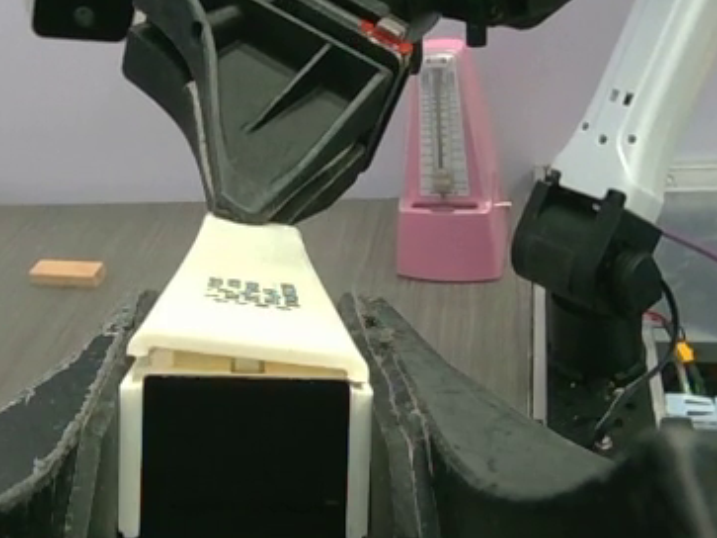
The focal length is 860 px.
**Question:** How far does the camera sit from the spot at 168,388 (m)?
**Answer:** Approximately 0.096 meters.

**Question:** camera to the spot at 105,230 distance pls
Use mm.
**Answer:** Roughly 927 millimeters from the viewpoint.

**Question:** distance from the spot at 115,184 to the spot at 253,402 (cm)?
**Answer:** That's roughly 95.7 centimeters.

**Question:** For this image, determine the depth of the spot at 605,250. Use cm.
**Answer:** Close to 54.6 centimeters.

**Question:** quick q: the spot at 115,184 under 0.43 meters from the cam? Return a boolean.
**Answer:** False

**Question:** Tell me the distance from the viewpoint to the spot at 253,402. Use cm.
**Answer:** 9.8 centimeters from the camera.

